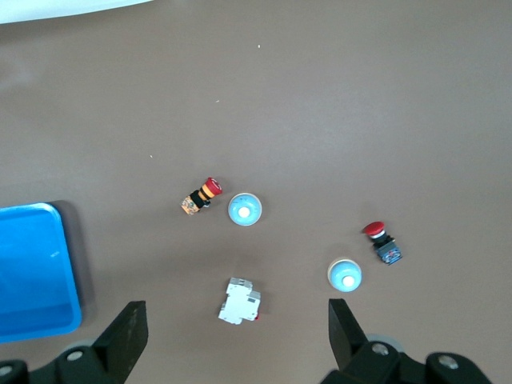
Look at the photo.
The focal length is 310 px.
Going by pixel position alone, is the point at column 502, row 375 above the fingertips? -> No.
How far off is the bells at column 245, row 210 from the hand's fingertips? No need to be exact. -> 40 centimetres, roughly.
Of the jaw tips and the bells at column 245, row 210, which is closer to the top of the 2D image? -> The bells at column 245, row 210 is closer to the top edge than the jaw tips.
